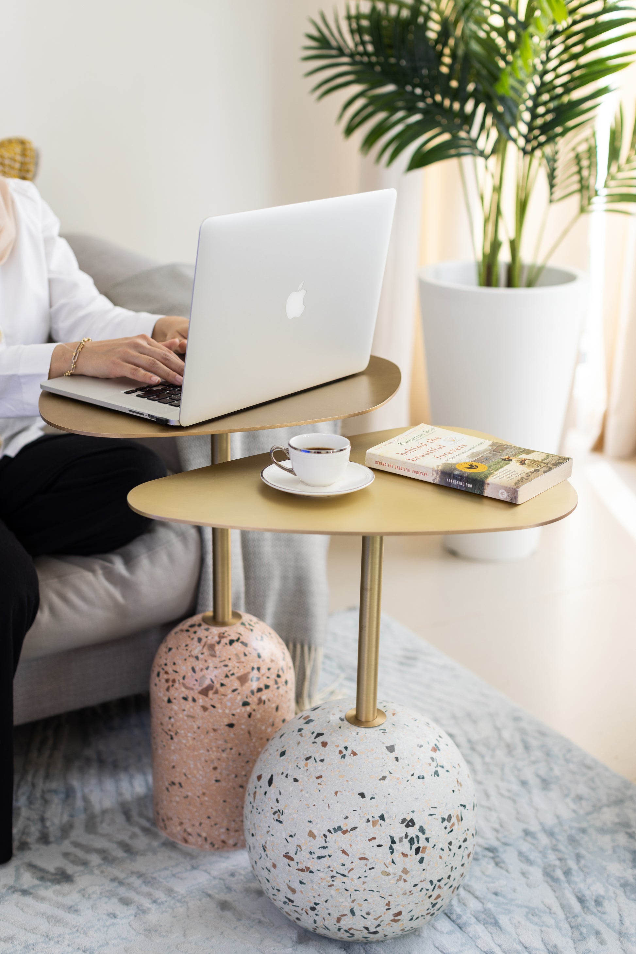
Question: Tell me: the white ceramic planter at pixel <502, 367> or the white saucer at pixel <333, 490>, which is nearer the camera? Return JSON.
Answer: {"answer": "white saucer"}

Question: I want the one farther from the camera, the paperback book at pixel <470, 464> or the gray knit throw blanket at pixel <257, 559>. Return JSON.
Answer: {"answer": "gray knit throw blanket"}

Question: Work out how far the silver macbook laptop at pixel <269, 309> is from the camera's viewpoint. [metres] Return JSON.
Answer: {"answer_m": 1.66}

Question: Measure the paperback book at pixel <470, 464> to the white ceramic planter at pixel <502, 367>, straight line. [metres] Return JSON.
Answer: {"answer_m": 1.09}

Question: width of the white ceramic planter at pixel <502, 367>? [metres] Return JSON.
Answer: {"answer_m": 0.28}

Question: The white saucer at pixel <333, 490> length? [metres] Return JSON.
Answer: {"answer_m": 0.13}

